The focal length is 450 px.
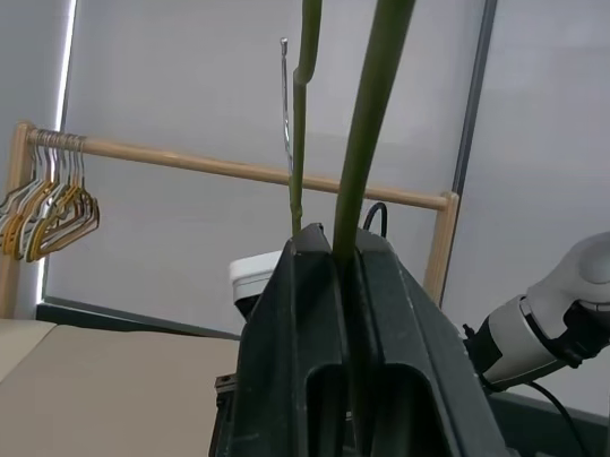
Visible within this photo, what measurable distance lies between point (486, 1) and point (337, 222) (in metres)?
1.339

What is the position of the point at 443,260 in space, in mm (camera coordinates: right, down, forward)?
(246, 58, 813)

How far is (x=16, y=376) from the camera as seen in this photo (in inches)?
23.07

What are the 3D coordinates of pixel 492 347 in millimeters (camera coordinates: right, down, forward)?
(163, 104, 395)

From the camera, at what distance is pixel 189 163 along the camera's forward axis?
80.5 cm

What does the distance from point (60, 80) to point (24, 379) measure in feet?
2.909

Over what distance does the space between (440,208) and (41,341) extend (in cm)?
71.2

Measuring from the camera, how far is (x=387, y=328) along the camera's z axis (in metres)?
0.065

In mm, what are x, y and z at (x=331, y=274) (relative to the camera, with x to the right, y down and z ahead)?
(4, 7, 72)

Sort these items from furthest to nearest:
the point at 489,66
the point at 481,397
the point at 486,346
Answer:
the point at 489,66 → the point at 486,346 → the point at 481,397

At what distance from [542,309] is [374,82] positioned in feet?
1.231

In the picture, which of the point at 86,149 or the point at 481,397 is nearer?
the point at 481,397

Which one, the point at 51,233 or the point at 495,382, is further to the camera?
the point at 51,233

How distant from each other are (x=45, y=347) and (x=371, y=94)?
778mm

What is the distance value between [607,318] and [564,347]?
0.127 ft

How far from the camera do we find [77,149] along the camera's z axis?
0.760m

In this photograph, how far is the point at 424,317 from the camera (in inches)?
2.70

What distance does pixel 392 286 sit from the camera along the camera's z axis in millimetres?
70

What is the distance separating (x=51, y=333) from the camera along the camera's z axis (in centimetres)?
73.4

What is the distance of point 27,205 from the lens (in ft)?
2.282

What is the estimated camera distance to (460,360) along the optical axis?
0.214 feet

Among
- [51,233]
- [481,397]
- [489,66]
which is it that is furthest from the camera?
[489,66]

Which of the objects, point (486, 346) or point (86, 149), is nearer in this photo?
point (486, 346)
